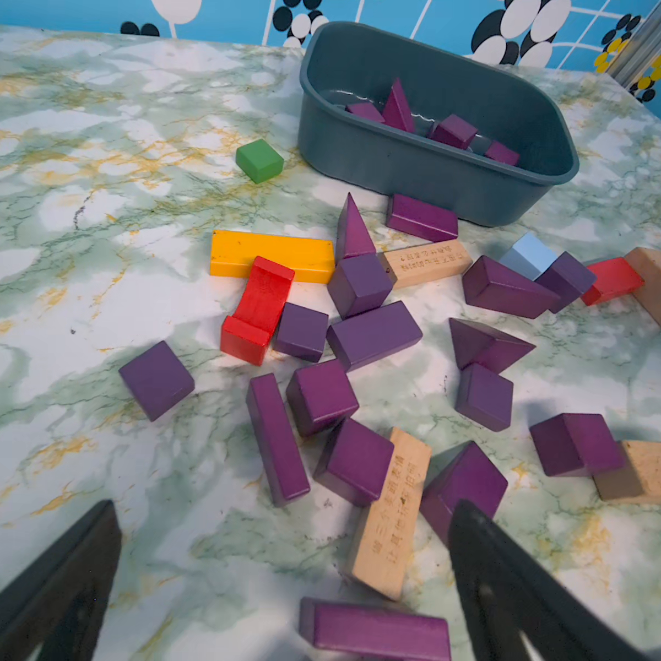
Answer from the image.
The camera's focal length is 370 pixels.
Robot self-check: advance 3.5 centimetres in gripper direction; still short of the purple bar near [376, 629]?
no
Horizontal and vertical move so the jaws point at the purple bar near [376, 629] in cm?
right 4.2 centimetres, down 9.6 centimetres
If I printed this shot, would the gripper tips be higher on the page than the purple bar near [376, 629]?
yes
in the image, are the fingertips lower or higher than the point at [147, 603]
higher
